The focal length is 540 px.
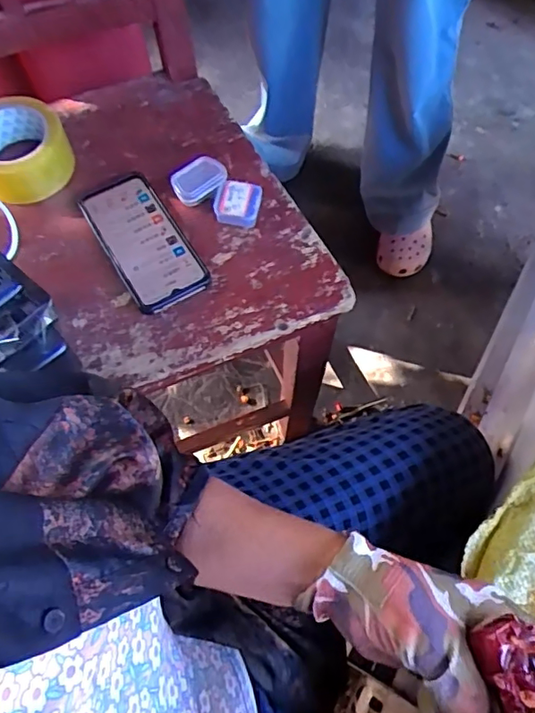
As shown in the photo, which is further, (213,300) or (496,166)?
(496,166)

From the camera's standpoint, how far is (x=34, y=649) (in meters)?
0.233

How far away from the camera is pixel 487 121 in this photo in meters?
1.453

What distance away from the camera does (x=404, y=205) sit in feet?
3.699

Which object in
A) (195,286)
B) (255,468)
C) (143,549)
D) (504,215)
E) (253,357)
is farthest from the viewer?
(504,215)

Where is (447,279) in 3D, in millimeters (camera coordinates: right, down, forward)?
(384, -165, 1161)

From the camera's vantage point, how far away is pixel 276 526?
33.5 centimetres

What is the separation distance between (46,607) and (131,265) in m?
0.361

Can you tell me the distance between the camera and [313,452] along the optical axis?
0.483 metres

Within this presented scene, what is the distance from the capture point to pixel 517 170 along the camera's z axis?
135.3 cm

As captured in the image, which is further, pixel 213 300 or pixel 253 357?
pixel 253 357

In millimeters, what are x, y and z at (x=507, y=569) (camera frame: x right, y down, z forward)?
(164, 146, 373)

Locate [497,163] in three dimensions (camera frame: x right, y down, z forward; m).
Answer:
(0.583, -0.488, 1.379)

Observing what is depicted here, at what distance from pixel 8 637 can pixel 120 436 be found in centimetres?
13.8

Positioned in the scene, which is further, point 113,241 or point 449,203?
point 449,203

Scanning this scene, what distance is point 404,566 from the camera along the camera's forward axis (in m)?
0.295

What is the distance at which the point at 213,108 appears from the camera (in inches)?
25.75

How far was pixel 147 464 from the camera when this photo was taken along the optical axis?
1.081 ft

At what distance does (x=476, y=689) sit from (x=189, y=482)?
0.196 metres

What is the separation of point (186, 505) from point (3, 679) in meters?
0.140

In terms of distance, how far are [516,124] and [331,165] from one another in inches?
21.22

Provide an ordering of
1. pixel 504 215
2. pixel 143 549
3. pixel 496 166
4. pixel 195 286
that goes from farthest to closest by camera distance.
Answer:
pixel 496 166 > pixel 504 215 > pixel 195 286 > pixel 143 549

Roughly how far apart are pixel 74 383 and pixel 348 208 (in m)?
0.983
